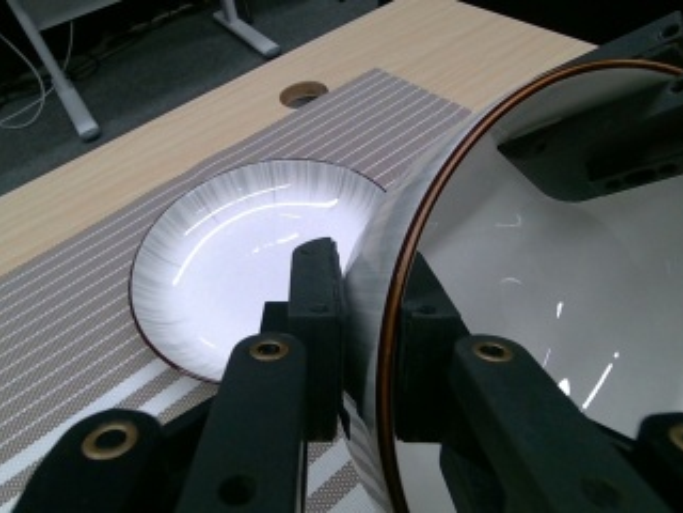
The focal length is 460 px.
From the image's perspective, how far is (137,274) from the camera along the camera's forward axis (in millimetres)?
295

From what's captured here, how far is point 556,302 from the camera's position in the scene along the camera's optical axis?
0.14 metres

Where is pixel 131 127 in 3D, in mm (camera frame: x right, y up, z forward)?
(-768, 471, 1643)

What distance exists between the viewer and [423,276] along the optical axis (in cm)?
8.5

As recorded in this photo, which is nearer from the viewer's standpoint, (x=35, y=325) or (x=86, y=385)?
(x=86, y=385)

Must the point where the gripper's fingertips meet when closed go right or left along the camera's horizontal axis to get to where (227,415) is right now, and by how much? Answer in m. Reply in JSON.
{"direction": "left", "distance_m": 0.017}

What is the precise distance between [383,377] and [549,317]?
0.09m

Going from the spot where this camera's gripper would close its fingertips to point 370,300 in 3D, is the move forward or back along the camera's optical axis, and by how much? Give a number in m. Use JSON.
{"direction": "back", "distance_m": 0.035}

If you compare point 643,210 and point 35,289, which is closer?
point 643,210

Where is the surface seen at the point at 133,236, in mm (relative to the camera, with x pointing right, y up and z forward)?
(-166, 16, 359)

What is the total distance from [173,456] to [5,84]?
237.0 cm

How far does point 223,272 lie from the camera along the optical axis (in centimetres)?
31.9

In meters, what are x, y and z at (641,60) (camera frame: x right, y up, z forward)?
(0.059, 0.039, 0.095)

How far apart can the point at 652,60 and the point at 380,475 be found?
0.319 feet

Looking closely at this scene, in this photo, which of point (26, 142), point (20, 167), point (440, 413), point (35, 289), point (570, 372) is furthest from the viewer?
point (26, 142)

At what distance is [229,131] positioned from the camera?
439mm

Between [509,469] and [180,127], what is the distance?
465mm

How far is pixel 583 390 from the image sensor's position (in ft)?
0.44

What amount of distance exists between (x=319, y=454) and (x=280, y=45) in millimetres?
2013

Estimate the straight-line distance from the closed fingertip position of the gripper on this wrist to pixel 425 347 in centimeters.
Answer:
4.3

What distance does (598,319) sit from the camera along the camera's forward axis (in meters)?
0.14

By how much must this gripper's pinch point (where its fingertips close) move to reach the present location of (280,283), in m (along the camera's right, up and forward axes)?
(-0.044, -0.010, 0.195)

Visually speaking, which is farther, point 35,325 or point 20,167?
point 20,167

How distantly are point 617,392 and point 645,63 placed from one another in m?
0.09

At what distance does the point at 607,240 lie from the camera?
0.14 meters

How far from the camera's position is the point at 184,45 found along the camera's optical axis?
2.02m

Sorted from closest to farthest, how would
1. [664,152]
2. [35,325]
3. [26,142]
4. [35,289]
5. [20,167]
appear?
[664,152]
[35,325]
[35,289]
[20,167]
[26,142]
